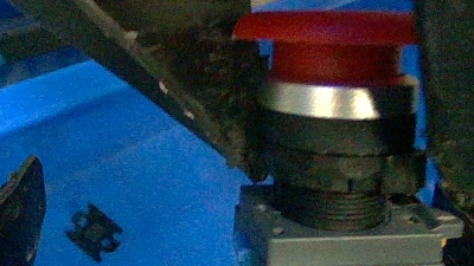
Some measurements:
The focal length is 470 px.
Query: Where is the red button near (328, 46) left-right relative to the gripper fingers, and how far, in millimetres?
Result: Right by 12 millimetres
